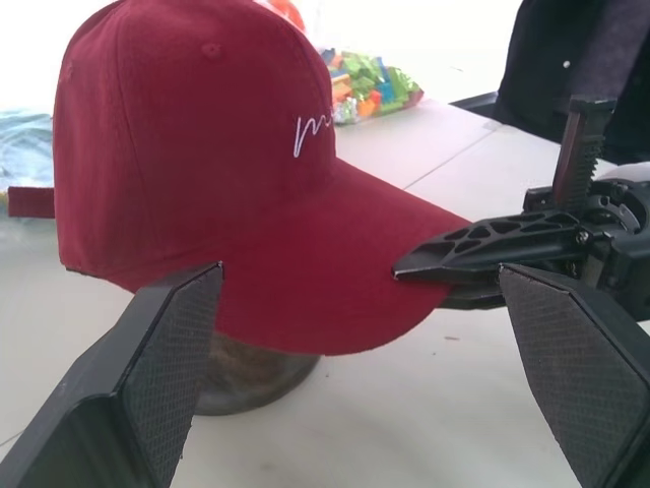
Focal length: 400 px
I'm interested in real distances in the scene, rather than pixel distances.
Give me the direct distance from the point at (605, 200) to the point at (594, 382). A rough figure will do.
Answer: Approximately 12 centimeters.
distance the point at (336, 164) and the point at (147, 23)
A rough figure will do.
Answer: Approximately 11 centimeters.
Using depth, how far is the point at (150, 398) from the point at (587, 149)? A rough figure will do.
Answer: Approximately 16 centimeters.
in the picture how much farther away the point at (147, 23) is than the point at (150, 398)
A rough figure will do.
Answer: Approximately 9 centimeters.
Which has more distance from the camera: the point at (605, 200) or the point at (336, 164)?
Answer: The point at (336, 164).
What depth would a depth sensor at the camera report for the point at (327, 276)? A rough figure will do.
Answer: Approximately 17 centimeters.
From where this photo was taken, how far away is the point at (594, 382)? A rough figure will do.
Answer: Approximately 7 centimeters.
What's the z-distance of the point at (587, 149) from the camera? A rough figure will do.
Answer: Approximately 15 centimeters.
